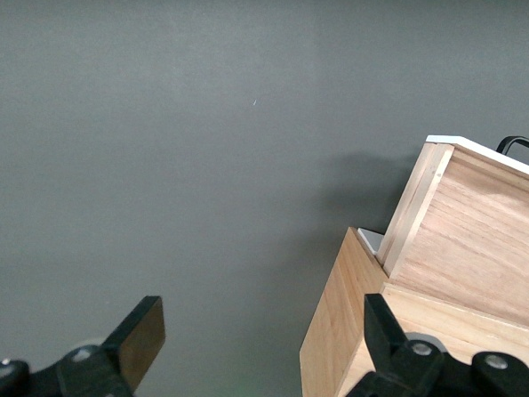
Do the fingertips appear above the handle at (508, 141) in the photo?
no
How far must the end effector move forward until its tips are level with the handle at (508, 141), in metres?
0.26 m
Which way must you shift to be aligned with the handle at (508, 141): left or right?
right
